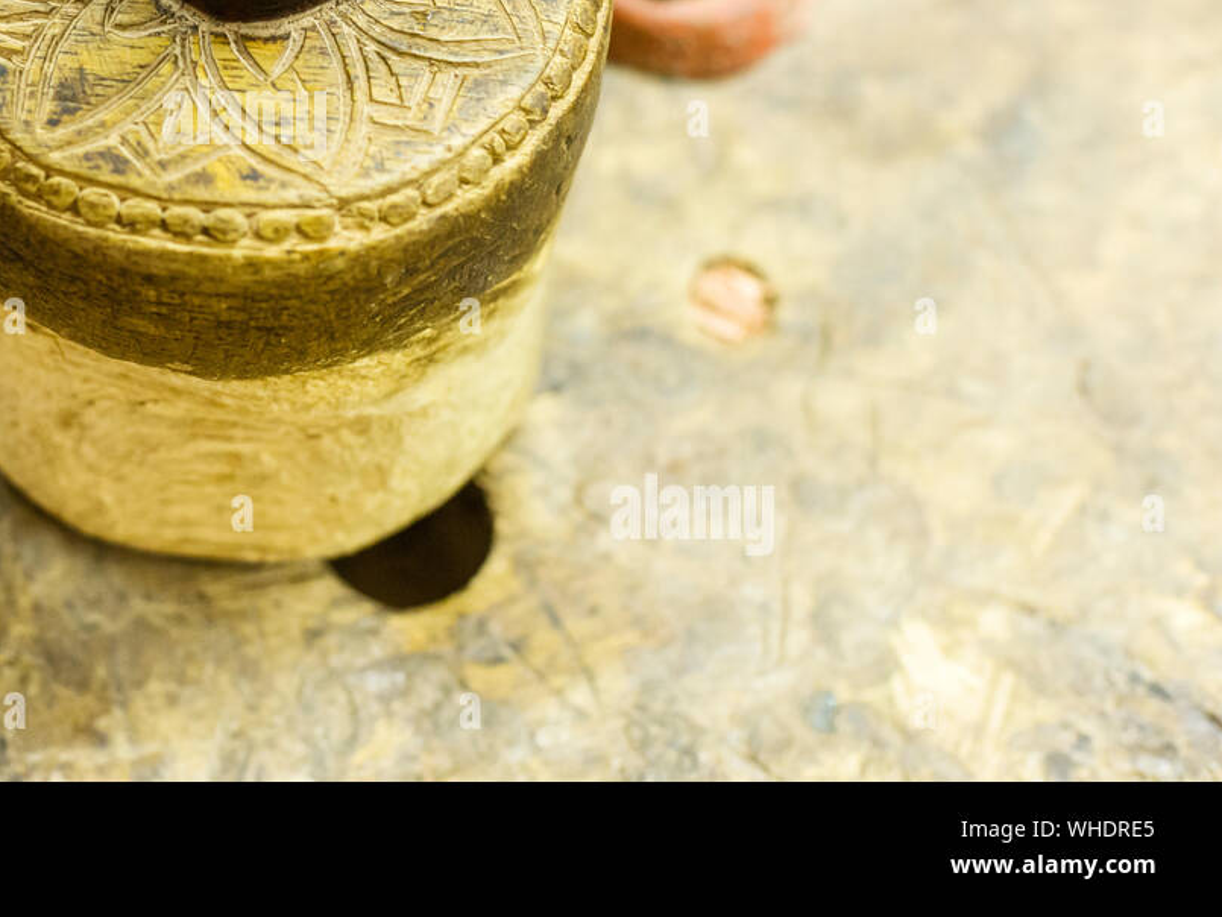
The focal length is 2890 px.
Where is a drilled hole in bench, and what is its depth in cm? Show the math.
Pixel: (424, 554)
Edge pixels: (355, 589), (489, 518)
Size in pixels = √((489 − 355)² + (589 − 518)²) = 152 px
Real size ≈ 2.4 cm
Distance from the camera = focal length × real size ÷ size in pixels = 2890 × 2.4 ÷ 152 = 45.6 cm
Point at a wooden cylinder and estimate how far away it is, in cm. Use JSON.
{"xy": [242, 158], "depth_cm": 39.1}
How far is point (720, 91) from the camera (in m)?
0.522
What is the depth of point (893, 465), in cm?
46.8
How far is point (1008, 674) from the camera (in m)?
0.442
